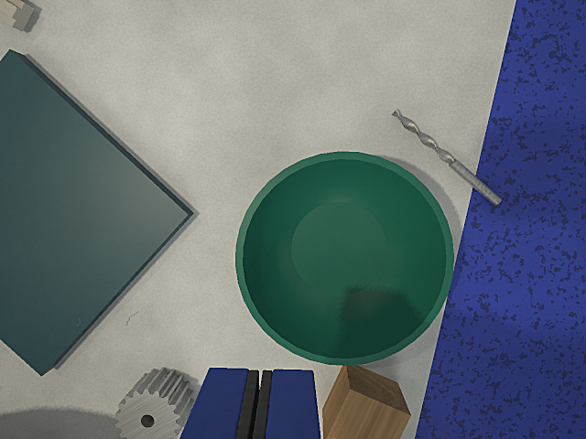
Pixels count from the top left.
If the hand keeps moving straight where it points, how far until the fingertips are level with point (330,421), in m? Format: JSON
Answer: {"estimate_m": 0.060}
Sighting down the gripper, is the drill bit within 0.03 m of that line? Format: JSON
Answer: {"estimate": false}
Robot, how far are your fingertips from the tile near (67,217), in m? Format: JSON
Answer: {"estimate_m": 0.138}
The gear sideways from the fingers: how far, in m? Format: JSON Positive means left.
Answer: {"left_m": 0.055}
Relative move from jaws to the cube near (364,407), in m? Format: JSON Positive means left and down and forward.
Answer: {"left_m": -0.036, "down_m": 0.059, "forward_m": 0.056}
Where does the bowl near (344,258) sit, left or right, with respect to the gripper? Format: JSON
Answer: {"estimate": "right"}
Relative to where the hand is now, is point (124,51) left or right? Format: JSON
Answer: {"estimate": "left"}
